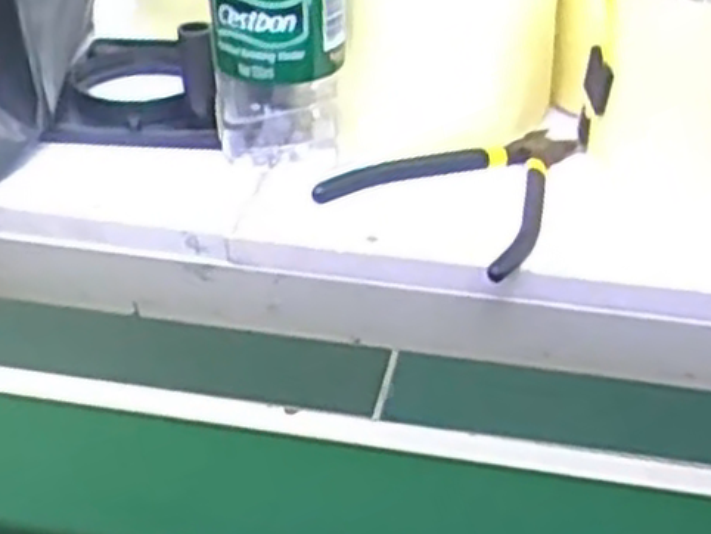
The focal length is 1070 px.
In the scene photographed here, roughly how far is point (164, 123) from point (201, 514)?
41.49 inches

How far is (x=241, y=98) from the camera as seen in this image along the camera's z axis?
547 mm

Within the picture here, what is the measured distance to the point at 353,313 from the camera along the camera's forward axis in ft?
1.731

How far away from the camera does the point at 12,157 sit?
551 mm

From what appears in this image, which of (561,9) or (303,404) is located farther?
(303,404)

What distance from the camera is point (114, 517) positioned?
62.18 inches

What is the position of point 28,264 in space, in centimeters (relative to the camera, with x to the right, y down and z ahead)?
(-16.7, -0.1, 55.1)

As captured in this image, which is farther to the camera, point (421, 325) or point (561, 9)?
point (561, 9)

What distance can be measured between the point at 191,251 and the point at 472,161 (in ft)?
0.520

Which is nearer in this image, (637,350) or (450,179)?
(637,350)

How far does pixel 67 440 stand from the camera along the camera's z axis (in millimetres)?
1572

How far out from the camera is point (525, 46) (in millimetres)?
589

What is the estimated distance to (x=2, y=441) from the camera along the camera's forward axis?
1584mm

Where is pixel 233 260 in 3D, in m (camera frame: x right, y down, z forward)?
(-0.059, -0.003, 0.519)

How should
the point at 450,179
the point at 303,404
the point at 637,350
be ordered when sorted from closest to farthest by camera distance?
the point at 637,350, the point at 450,179, the point at 303,404

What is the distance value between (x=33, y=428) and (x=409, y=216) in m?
1.181

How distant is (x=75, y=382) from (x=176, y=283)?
74.5cm

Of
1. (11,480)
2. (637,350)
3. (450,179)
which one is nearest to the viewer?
(637,350)

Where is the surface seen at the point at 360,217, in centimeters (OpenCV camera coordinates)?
(0.3, -2.5, 53.3)

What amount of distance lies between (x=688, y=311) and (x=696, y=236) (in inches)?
4.35

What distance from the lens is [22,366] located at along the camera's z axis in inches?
49.38

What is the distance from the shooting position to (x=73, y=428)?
5.174 feet

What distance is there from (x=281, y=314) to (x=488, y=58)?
6.78 inches
